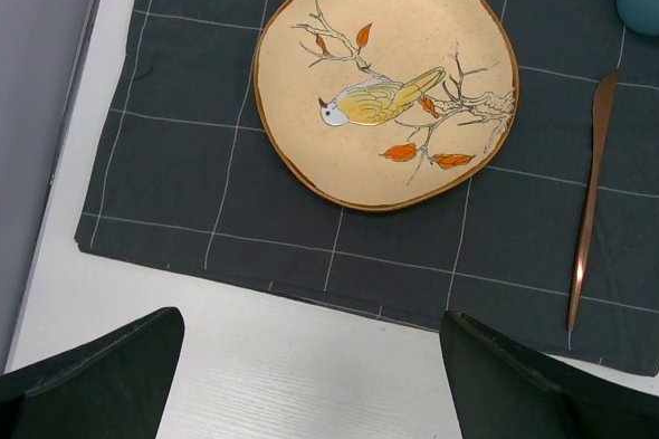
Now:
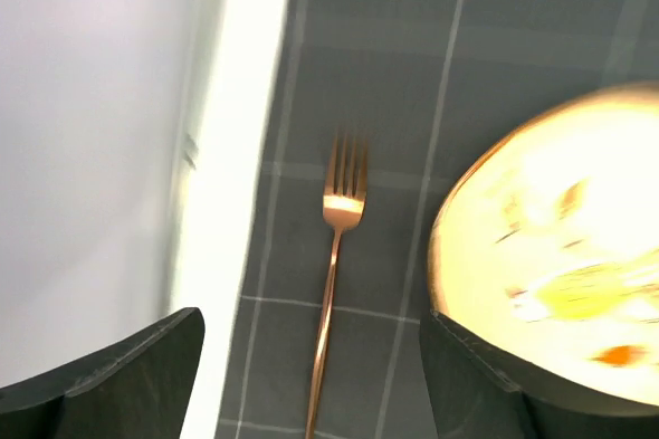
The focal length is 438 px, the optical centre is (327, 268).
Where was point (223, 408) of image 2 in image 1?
[87, 203]
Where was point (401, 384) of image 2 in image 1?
[234, 180]
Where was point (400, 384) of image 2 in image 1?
[234, 180]
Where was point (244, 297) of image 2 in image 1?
[112, 110]
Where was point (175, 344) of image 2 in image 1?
on the gripper
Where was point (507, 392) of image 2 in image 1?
on the gripper
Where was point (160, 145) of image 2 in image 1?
out of view
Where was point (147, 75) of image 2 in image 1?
out of view
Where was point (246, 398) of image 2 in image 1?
[105, 196]
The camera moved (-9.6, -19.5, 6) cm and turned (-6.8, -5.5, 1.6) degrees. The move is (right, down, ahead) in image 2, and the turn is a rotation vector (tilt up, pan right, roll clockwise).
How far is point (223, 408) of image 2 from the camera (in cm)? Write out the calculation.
Same point in image 1: (87, 203)
Lens distortion: small
Without the rotation = (87, 203) rotated by (6.8, 5.5, -1.6) degrees = (132, 159)
Disparity in y = 159 - 408 = -249 px
Pixels from centre = 159 - 268 = -109 px
Depth = (focal length · move down - pixels from centre · move ahead) / disparity = (438 · (-19.5) - (-109) · 6) / (-249) = (-8541 - (-654)) / (-249) = -7887 / (-249) = 31.7 cm
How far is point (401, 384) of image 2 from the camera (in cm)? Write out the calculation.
Same point in image 1: (234, 180)
Lens distortion: small
Without the rotation = (234, 180) rotated by (6.8, 5.5, -1.6) degrees = (272, 128)
Disparity in y = 128 - 384 = -256 px
Pixels from centre = 128 - 268 = -140 px
Depth = (focal length · move down - pixels from centre · move ahead) / disparity = (438 · (-19.5) - (-140) · 6) / (-256) = (-8541 - (-840)) / (-256) = -7701 / (-256) = 30.1 cm
